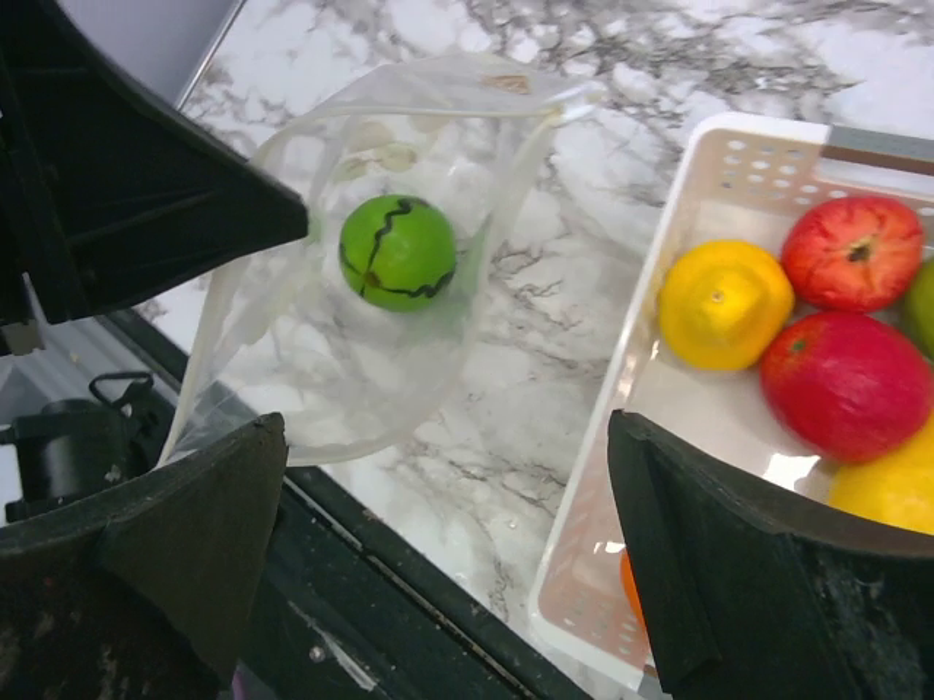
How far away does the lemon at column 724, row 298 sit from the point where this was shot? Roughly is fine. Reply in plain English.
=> From the viewpoint of this photo, the lemon at column 724, row 298 is 28 centimetres away.
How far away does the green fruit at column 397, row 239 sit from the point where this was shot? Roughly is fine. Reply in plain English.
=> From the viewpoint of this photo, the green fruit at column 397, row 239 is 36 centimetres away.
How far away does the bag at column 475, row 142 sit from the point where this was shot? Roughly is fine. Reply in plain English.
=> From the viewpoint of this photo, the bag is 42 centimetres away.
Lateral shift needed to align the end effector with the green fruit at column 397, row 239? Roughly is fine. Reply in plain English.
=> Laterally, the green fruit at column 397, row 239 lies away from the gripper tips by 4 centimetres to the left.
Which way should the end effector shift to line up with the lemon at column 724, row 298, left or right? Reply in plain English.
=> Relative to the end effector, the lemon at column 724, row 298 falls on the right.
